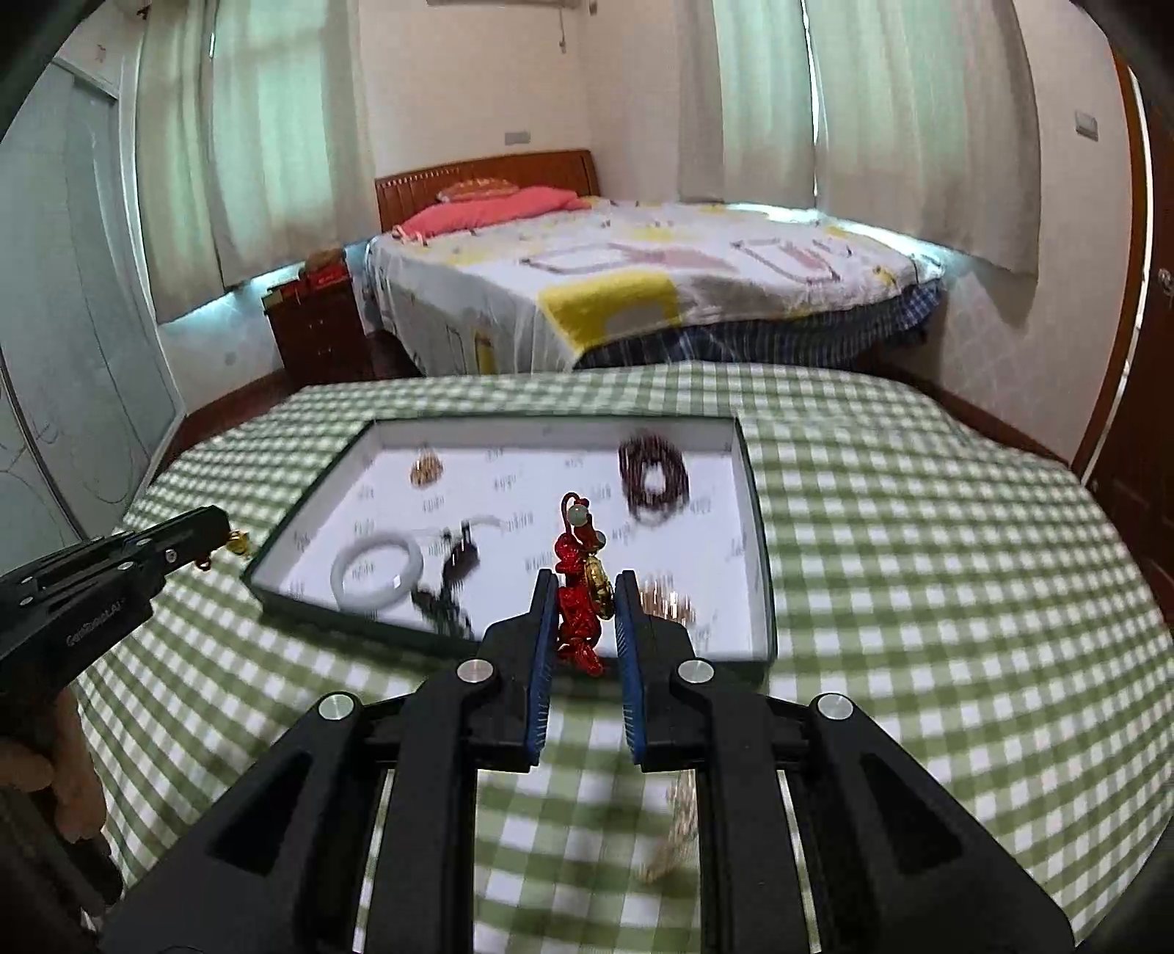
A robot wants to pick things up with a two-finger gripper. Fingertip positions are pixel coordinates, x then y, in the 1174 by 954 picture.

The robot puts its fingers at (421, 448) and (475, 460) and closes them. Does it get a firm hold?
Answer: No

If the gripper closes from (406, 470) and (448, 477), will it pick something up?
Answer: Yes

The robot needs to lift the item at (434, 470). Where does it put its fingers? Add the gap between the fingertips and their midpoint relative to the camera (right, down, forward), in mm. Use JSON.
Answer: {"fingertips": [[400, 468], [457, 476]], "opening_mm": 62, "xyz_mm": [-136, -1, 368]}

